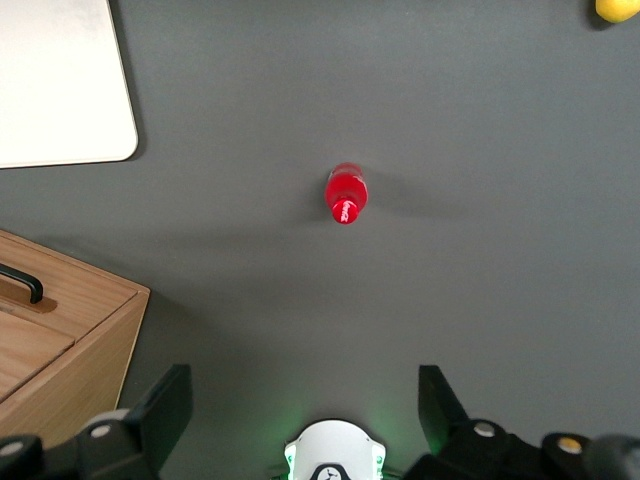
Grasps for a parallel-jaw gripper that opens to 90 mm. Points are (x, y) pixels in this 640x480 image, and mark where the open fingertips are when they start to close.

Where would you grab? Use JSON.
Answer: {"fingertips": [[323, 199], [369, 198]]}

